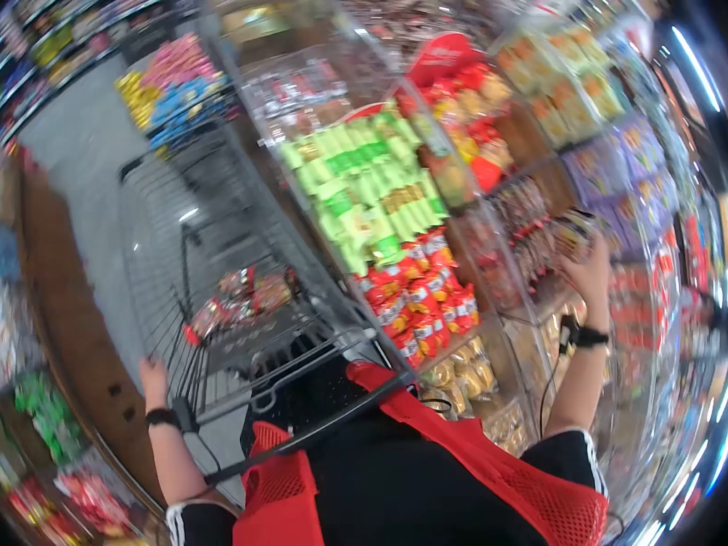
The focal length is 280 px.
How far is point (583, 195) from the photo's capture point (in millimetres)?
521

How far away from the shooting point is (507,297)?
64.3 centimetres

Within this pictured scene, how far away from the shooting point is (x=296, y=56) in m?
0.63

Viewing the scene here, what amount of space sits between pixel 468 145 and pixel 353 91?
411 mm

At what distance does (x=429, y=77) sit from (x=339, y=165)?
1.024ft

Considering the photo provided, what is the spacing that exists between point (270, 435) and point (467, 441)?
0.34 meters

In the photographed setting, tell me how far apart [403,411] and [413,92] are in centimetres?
60.7

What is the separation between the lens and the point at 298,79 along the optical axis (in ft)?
2.13

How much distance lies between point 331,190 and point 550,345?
2.031ft

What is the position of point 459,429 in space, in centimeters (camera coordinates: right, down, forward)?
(14.0, 22.4, 34.0)

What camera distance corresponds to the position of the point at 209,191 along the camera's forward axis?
3.760 feet

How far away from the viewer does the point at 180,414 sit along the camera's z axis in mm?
372

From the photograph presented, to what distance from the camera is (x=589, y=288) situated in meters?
0.35

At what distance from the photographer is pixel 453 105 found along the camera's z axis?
51.4cm

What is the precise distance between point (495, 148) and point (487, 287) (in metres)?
0.35

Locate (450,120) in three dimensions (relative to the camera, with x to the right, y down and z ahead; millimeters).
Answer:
(183, -312, 496)

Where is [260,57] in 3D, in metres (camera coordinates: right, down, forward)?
(-0.430, -0.925, 0.870)

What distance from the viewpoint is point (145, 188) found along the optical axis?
680mm
